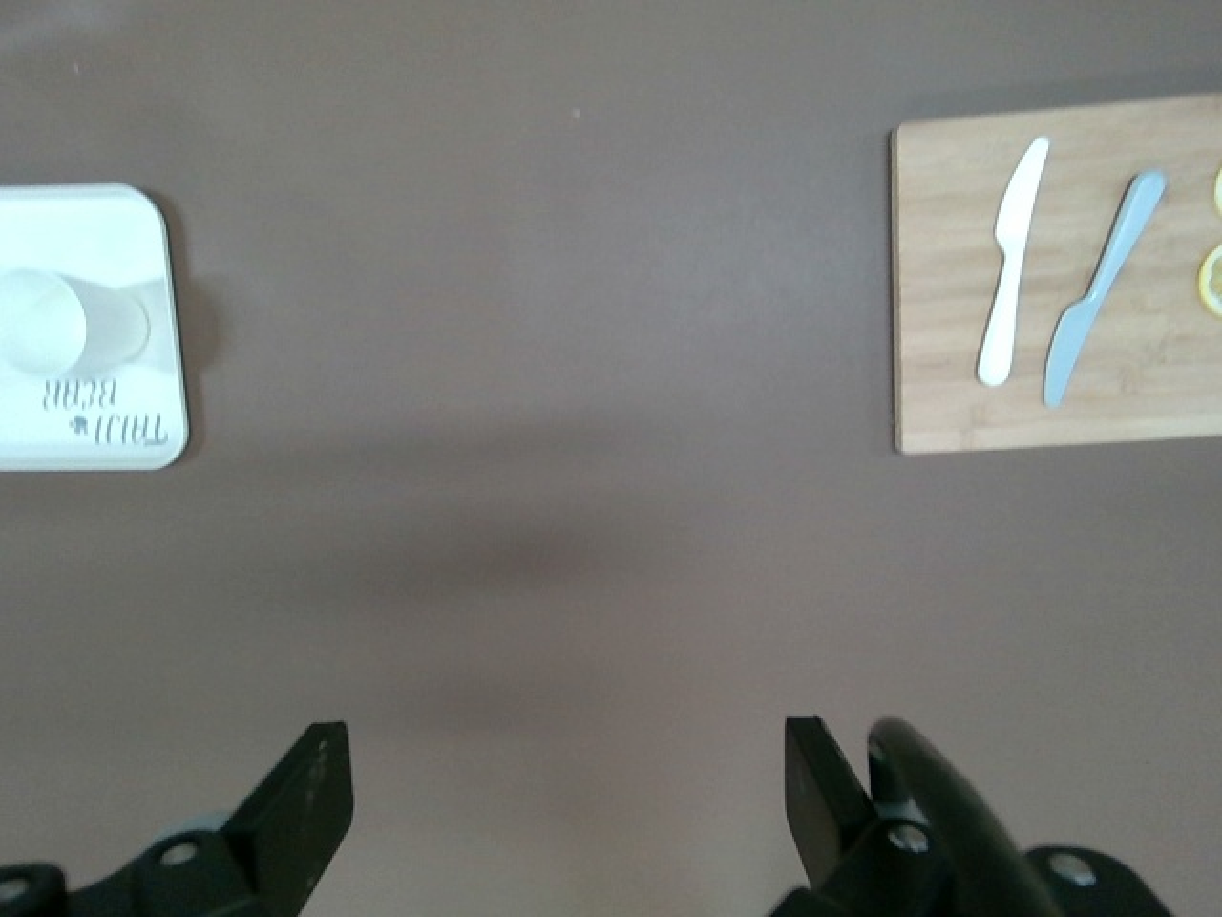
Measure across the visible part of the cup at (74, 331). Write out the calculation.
Actual size ≈ 6.6 cm
Endpoints: (74, 277), (74, 373)
Size in pixels = 373 − 277 = 96 px
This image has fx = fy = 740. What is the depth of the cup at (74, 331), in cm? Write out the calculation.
Distance = focal length × actual size / size in pixels = 740 × 6.6 / 96 = 50.9 cm
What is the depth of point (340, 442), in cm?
59.6
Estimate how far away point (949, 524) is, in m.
0.58
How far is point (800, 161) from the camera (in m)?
0.54
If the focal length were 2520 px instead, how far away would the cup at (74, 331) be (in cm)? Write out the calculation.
Distance = focal length × actual size / size in pixels = 2520 × 6.6 / 96 = 173.2 cm
